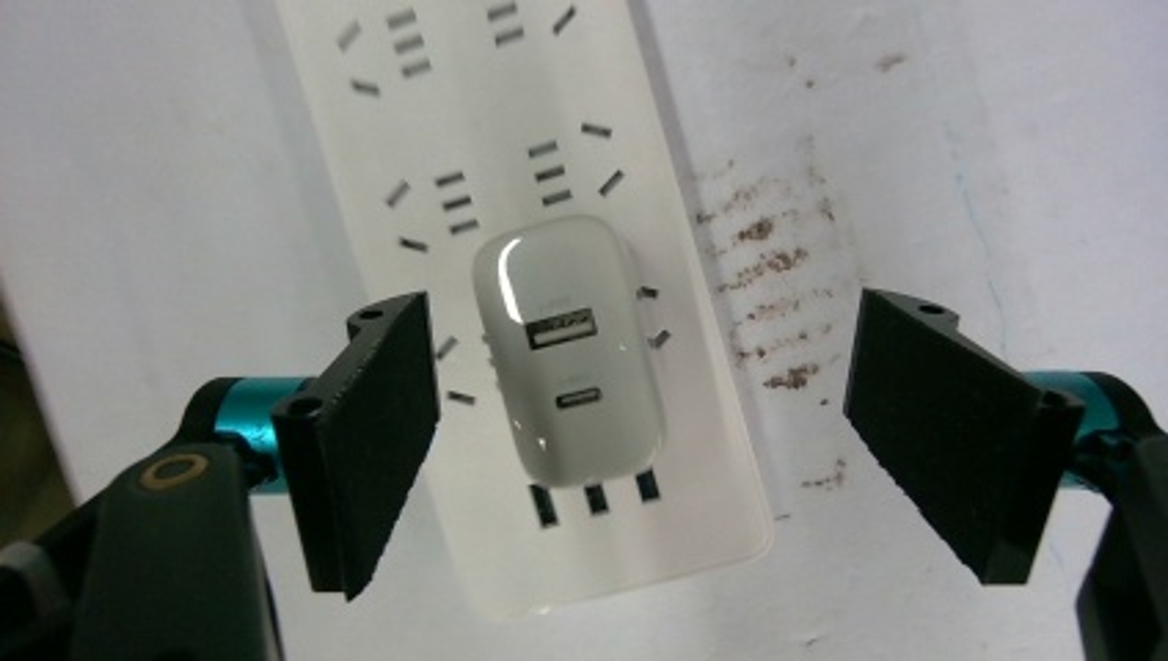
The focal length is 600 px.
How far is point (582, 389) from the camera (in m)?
0.140
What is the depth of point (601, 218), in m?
0.150
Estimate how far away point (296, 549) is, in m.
0.196
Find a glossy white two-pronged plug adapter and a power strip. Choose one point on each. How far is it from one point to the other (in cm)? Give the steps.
Glossy white two-pronged plug adapter: at (552, 276), depth ≈ 13.8 cm
Power strip: at (483, 111), depth ≈ 15.1 cm
Offset in the image plane ≈ 4.6 cm
Depth offset = 15.1 - 13.8 = 1.3 cm
Straight-line distance = √(offset in the image plane² + depth offset²) = √(4.6² + 1.3²) = 4.8 cm
